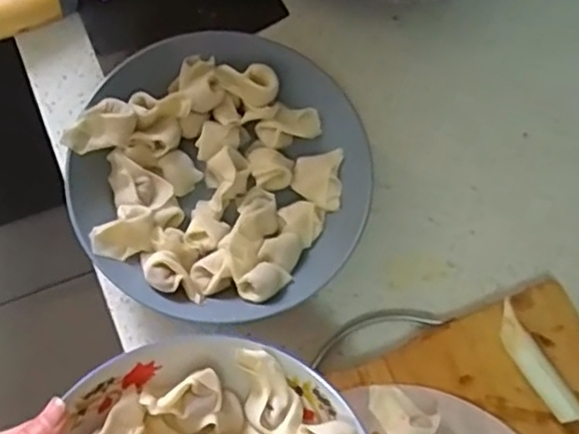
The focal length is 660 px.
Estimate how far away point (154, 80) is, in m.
0.475
